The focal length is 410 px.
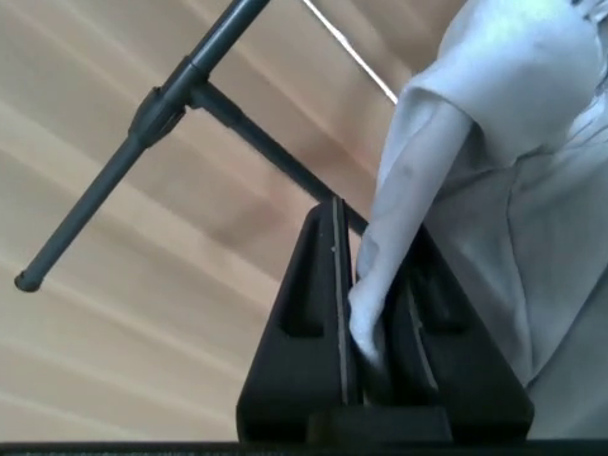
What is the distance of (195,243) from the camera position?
0.744 metres

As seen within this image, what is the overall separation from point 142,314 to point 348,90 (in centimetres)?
57.0

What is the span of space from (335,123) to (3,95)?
1.511 ft

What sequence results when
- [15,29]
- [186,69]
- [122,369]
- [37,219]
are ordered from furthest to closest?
[122,369] > [37,219] > [15,29] > [186,69]

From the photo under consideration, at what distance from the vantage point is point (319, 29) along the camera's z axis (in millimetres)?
573

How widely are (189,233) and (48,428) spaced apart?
0.614 meters

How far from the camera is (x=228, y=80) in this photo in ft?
1.977

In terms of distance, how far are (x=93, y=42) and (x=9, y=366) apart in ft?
2.221

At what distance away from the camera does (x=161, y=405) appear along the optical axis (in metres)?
0.961

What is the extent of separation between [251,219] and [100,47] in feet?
1.115

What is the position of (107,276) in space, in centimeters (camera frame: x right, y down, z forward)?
(-35.3, 8.8, 75.6)

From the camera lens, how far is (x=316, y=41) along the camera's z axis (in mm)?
581

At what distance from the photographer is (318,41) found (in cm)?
58.1

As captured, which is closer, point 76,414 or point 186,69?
point 186,69

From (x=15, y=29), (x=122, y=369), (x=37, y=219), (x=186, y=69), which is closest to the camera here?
(x=186, y=69)

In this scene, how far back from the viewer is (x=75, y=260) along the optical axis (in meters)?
0.728

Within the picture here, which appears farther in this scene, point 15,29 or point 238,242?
point 238,242

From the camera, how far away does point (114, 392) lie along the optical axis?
918 mm

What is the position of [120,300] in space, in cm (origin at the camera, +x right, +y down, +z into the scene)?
(-34.2, 13.7, 78.7)

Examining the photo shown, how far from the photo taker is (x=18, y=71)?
21.76 inches

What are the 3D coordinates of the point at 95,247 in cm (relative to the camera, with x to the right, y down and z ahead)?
(-35.6, 3.4, 72.1)

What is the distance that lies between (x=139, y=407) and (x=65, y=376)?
0.177m

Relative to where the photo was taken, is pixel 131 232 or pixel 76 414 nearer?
pixel 131 232
